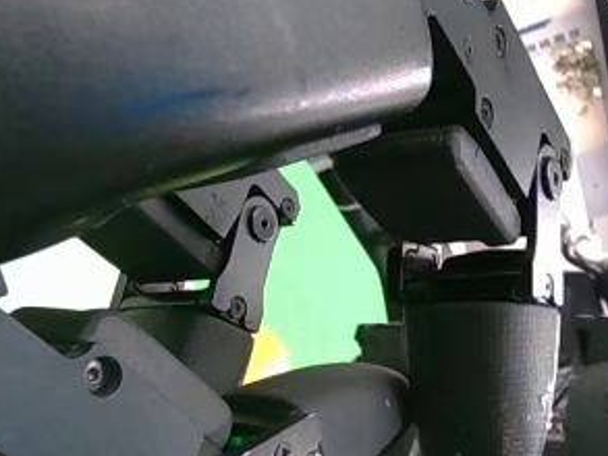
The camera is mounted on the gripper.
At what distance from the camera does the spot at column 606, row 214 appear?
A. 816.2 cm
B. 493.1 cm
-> B.
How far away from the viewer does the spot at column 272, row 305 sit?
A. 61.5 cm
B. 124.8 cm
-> A.
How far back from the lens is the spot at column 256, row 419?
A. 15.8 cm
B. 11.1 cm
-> B.
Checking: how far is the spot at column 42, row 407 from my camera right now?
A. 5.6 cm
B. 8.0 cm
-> B.
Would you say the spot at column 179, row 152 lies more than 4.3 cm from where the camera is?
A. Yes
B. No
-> A.
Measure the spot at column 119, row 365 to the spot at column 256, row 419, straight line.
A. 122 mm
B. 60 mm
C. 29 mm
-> C.
